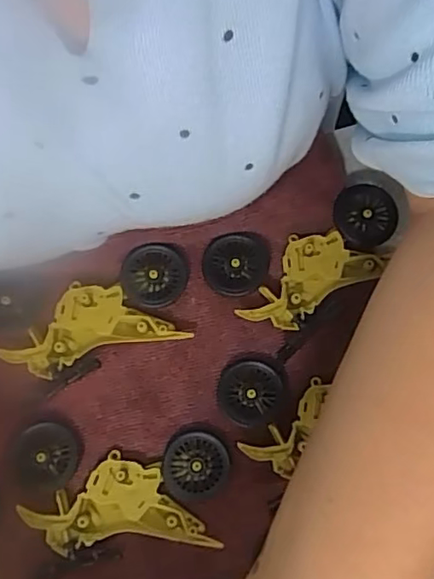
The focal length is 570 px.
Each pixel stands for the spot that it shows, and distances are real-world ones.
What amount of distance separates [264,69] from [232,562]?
25.3cm

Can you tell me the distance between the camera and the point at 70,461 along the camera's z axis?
0.321m

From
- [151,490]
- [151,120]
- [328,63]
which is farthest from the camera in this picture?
[151,490]

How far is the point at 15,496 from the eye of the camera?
32.2cm

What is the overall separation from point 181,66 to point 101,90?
0.034 meters

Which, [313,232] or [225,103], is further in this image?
[313,232]

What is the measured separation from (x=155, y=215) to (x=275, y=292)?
0.086 metres

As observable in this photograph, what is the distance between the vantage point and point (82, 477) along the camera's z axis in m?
0.324

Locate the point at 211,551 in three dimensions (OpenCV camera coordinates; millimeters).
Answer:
(-3, 142, 317)

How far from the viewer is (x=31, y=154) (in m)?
0.243

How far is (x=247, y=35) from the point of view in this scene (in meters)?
0.221

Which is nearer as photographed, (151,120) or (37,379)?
(151,120)

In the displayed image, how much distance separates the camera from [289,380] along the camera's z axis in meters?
0.331

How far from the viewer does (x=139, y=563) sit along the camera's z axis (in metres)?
0.320

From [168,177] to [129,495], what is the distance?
17.4 cm

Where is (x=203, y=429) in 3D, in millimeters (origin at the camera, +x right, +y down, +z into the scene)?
(-8, 79, 327)

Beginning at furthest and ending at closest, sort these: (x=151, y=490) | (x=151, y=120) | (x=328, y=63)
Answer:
(x=151, y=490), (x=328, y=63), (x=151, y=120)

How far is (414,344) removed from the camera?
8.33 inches

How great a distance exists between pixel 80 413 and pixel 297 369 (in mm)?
127

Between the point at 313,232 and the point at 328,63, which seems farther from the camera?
the point at 313,232

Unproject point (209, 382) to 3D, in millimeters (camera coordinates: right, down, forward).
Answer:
(-4, 53, 331)

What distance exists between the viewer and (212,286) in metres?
0.332

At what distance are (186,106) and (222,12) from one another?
1.64 inches
